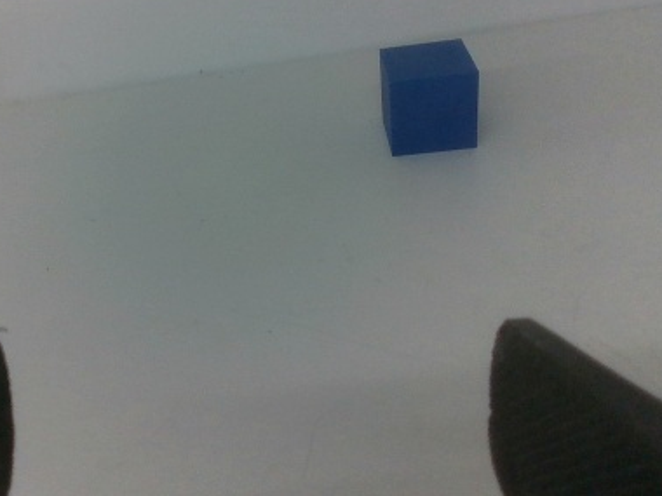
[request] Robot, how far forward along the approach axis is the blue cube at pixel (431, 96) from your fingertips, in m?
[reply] 0.333m
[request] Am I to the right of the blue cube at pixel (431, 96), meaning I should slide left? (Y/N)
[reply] N
